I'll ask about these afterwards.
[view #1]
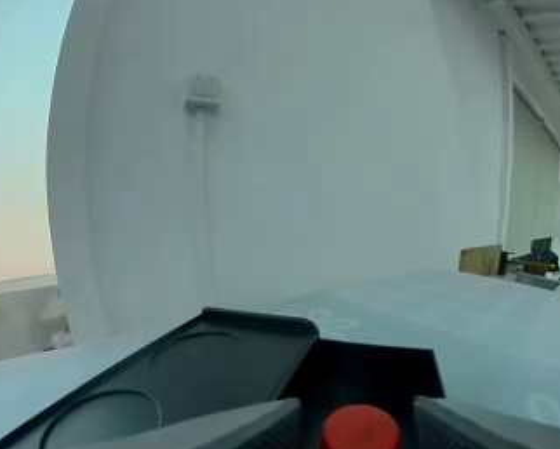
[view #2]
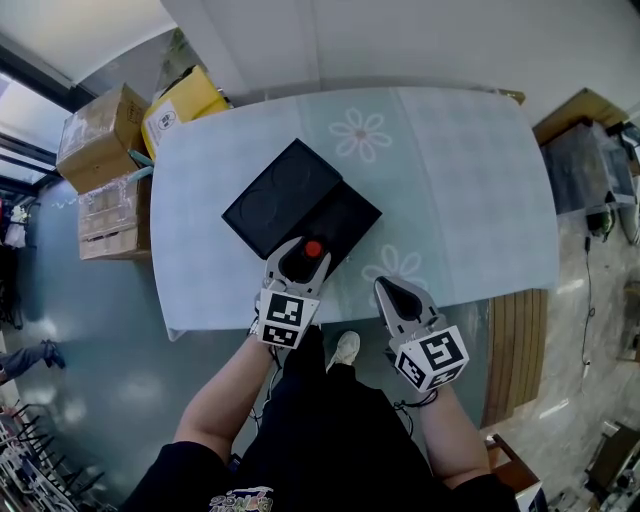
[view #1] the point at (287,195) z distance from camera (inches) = 31
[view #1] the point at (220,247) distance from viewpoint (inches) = 28
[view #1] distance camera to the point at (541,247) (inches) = 100
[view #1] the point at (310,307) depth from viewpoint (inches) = 19
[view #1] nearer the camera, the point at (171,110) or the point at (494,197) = point at (171,110)
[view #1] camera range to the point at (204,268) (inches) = 28
